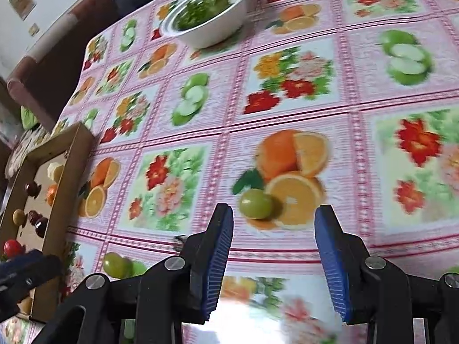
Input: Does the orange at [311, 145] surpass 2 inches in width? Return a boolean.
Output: false
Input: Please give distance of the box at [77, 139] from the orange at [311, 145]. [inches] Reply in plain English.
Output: The box at [77, 139] and the orange at [311, 145] are 13.2 inches apart.
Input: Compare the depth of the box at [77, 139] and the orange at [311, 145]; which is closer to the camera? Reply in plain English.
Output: When the box at [77, 139] and the orange at [311, 145] are compared by distance to the camera, the closer is the orange.
